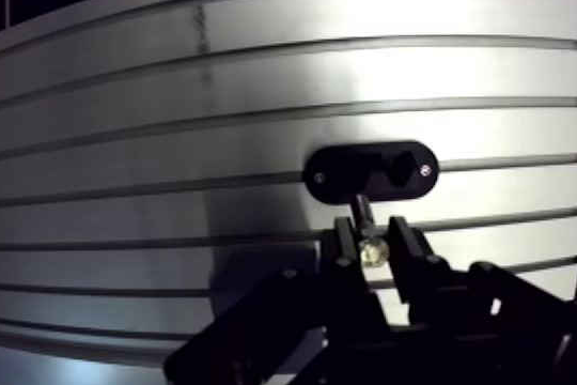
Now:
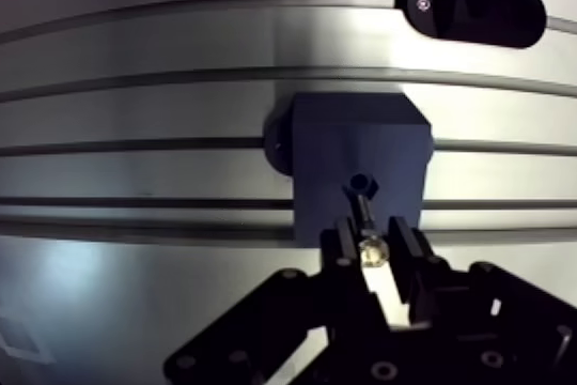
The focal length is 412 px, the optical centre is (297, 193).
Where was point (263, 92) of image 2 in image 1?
[204, 256]
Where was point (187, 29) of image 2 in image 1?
[142, 208]
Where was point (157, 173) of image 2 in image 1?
[135, 314]
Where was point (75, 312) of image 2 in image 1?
out of view
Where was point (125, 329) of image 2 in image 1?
out of view
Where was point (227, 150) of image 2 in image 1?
[184, 299]
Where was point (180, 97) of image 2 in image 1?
[144, 260]
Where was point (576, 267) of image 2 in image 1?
hidden
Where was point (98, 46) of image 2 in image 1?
[80, 218]
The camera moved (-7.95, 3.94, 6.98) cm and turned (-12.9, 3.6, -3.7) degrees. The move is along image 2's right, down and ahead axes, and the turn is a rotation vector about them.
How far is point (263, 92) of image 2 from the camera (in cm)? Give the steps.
Match in image 1: (204, 256)
Lens distortion: small
Without the rotation = (204, 256) rotated by (12.9, -3.6, 3.7) degrees = (176, 156)
Shift in x = 176 - 263 = -87 px
Pixels from centre = 176 - 297 = -121 px
Depth = (focal length * move right - pixels from centre * move ahead) / shift = (412 * (-7.95) - (-121) * 6.98) / (-87) = (-3275.4 - (-844.58)) / (-87) = -2430.82 / (-87) = 27.9 cm
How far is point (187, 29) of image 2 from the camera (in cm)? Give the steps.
Match in image 1: (142, 208)
Lens distortion: too large to triangulate
Estimated depth ~ 25.3 cm
